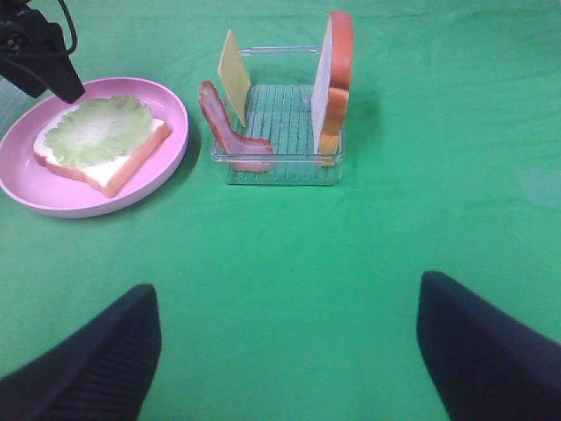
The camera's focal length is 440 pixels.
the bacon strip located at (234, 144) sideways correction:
left: 4.6 centimeters
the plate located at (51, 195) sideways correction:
left: 23.8 centimeters
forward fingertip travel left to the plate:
34.4 centimeters
